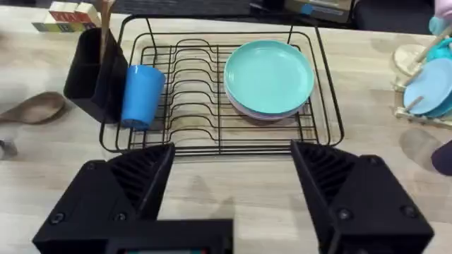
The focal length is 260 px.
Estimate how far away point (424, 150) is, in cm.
51.0
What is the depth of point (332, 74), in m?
0.589
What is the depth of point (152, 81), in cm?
47.9
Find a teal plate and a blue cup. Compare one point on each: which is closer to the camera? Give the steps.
Teal plate: at (269, 76), depth ≈ 52.4 cm
Blue cup: at (140, 95), depth ≈ 46.3 cm
Depths: 46.3 < 52.4
Answer: blue cup
